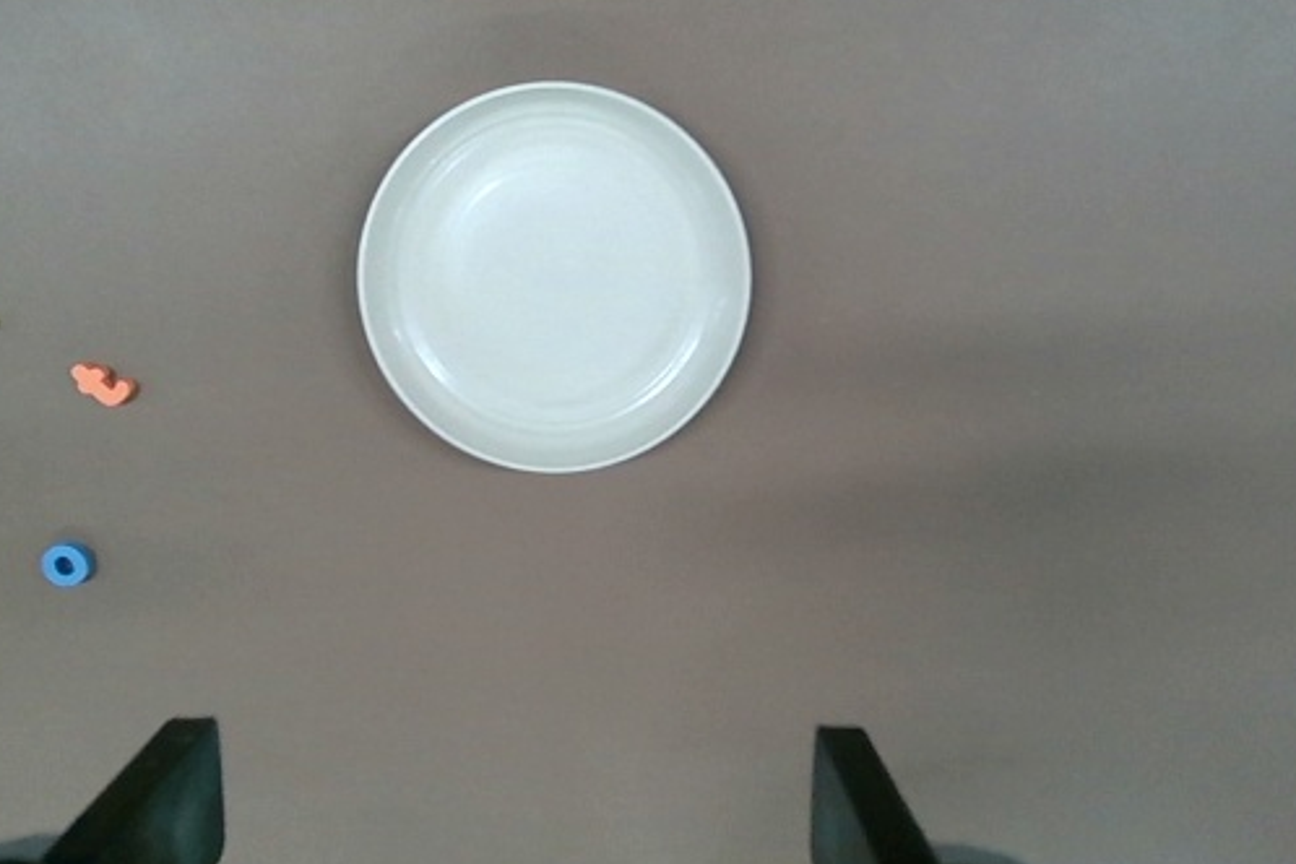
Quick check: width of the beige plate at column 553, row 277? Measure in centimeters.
19.9 centimeters

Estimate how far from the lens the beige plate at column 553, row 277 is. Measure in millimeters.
529 millimeters

